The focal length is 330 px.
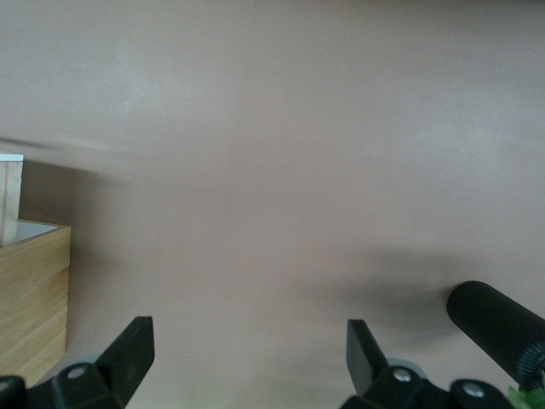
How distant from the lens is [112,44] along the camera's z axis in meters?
0.530

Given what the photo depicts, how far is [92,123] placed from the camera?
0.552m

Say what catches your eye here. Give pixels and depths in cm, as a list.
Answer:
- cylinder [498,324]: 48.0 cm

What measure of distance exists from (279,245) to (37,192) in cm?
43.6

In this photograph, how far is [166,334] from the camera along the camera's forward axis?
0.614 meters

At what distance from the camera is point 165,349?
2.031ft

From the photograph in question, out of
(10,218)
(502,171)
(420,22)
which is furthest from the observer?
(502,171)

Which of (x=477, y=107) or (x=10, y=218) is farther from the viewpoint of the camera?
(x=477, y=107)

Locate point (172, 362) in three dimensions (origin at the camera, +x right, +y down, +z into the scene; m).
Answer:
(-0.195, 0.298, 0.623)

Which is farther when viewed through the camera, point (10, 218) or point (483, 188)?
point (483, 188)

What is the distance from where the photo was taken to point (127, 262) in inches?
23.31

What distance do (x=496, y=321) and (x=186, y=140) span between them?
0.559 metres

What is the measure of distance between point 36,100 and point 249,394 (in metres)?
0.650

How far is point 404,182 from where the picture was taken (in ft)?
1.841

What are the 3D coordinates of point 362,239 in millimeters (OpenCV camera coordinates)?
(154, 58, 578)

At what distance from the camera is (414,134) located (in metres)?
0.547

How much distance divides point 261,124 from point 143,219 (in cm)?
26.4

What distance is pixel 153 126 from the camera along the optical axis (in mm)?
551
